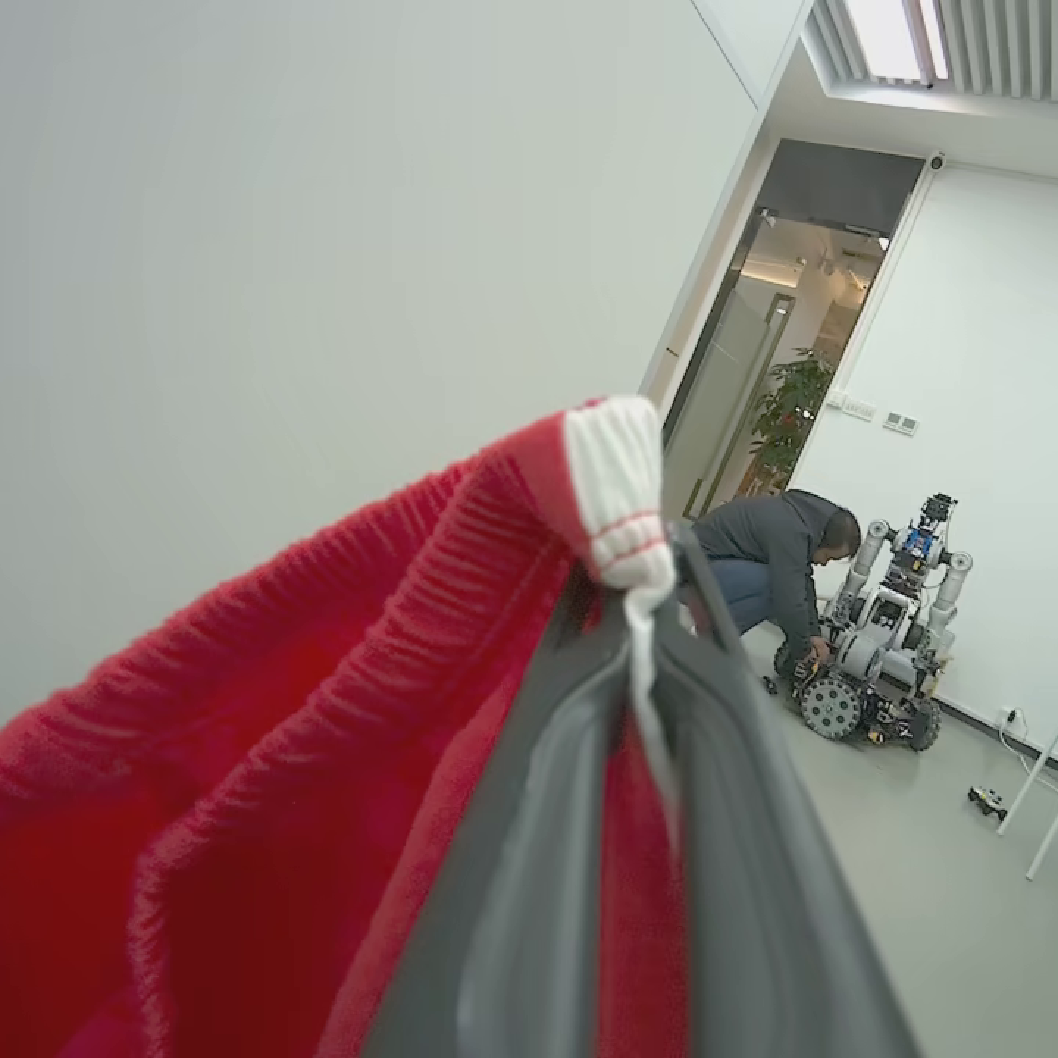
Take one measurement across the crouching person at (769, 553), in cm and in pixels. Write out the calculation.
True span ~ 55.6 cm
Edge pixels: (752, 627), (785, 492)
Span in pixels = sqrt((785 - 752)**2 + (627 - 492)**2) = 139 px
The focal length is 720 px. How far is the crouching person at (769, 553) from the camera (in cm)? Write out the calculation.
Distance = focal length * true span / span in pixels = 720 * 55.6 / 139 = 288.0 cm
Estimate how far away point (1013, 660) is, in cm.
360.5
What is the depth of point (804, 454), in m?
4.43
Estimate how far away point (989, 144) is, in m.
3.86
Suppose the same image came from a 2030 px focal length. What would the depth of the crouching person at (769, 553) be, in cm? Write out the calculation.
Distance = focal length * true span / span in pixels = 2030 * 55.6 / 139 = 812.0 cm
